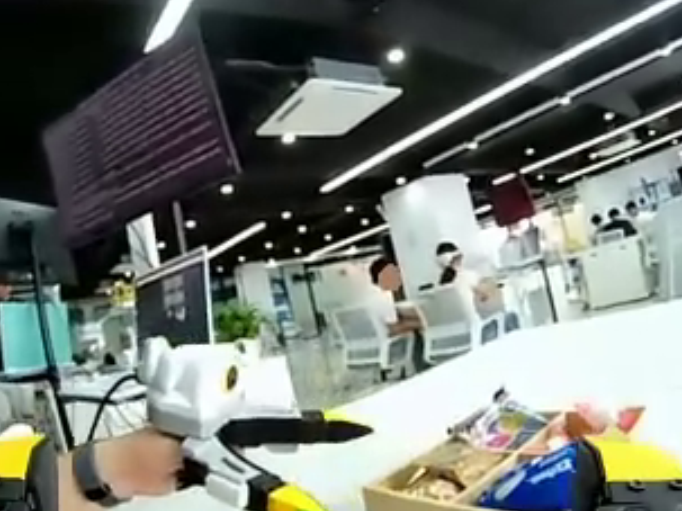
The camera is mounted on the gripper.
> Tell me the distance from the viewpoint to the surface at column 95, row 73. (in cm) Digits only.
297
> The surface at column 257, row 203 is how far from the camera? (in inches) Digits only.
219
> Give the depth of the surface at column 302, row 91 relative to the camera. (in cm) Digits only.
337
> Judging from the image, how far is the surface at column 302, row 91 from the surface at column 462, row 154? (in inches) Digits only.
116
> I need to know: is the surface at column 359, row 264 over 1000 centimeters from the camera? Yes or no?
no
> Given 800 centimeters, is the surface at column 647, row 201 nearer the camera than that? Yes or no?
yes
